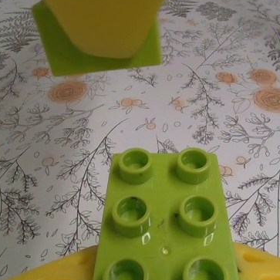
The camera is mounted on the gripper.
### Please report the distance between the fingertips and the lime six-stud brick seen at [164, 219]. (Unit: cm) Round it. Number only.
3

